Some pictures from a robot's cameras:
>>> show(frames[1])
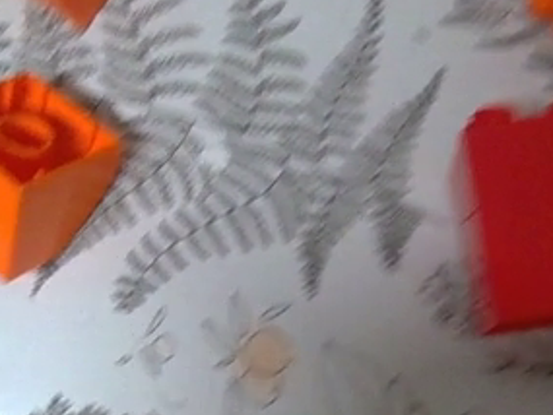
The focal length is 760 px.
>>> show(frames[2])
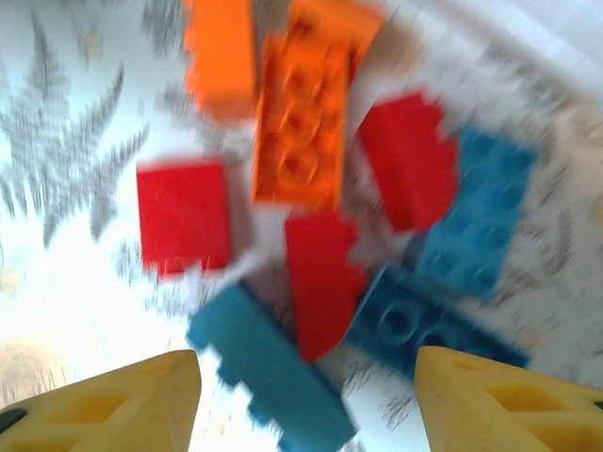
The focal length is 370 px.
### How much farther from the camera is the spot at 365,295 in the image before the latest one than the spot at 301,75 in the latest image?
1.5 inches

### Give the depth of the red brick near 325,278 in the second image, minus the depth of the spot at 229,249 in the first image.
-2.4 inches

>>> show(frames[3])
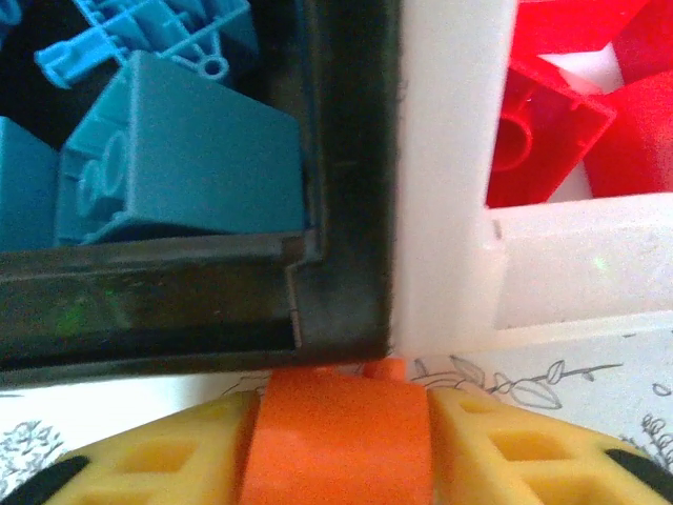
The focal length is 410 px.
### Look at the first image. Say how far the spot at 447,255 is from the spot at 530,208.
1.3 inches

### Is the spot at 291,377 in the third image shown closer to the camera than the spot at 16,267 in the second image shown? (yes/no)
yes

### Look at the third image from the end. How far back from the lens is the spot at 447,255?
6.8 inches

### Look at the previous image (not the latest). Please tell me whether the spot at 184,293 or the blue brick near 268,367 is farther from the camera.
the spot at 184,293

